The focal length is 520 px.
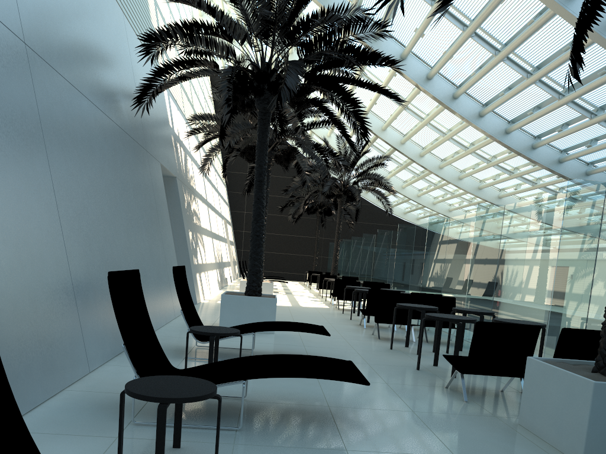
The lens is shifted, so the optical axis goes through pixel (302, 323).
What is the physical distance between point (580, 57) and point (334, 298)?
43.8 ft

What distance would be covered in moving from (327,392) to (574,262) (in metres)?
3.72

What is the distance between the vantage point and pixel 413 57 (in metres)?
15.1

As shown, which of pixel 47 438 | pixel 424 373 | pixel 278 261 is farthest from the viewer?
pixel 278 261

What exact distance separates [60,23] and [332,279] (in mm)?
14151

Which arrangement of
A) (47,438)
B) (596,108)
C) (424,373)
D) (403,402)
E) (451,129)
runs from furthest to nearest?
(451,129)
(596,108)
(424,373)
(403,402)
(47,438)

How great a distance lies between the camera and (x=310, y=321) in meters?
11.7

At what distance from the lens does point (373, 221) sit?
34289 mm

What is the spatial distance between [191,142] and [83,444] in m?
15.8

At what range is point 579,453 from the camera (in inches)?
153

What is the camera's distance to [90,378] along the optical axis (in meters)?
5.22

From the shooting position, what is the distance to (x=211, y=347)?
5479 mm

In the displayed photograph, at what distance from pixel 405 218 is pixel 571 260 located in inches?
1109

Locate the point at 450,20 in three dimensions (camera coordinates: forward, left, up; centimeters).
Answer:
(1225, -349, 717)

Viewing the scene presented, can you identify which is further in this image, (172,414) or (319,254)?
(319,254)

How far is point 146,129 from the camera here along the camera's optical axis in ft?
33.5

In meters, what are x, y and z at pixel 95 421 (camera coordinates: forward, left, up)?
(3.94, 1.58, -0.76)

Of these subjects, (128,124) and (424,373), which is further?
(128,124)

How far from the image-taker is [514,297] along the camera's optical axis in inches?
342

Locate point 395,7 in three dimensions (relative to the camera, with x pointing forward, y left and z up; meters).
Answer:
(4.84, -0.87, 2.96)

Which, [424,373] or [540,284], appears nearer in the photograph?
[424,373]

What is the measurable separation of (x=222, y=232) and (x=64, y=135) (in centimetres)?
1925

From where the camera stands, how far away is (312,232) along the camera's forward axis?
34100mm
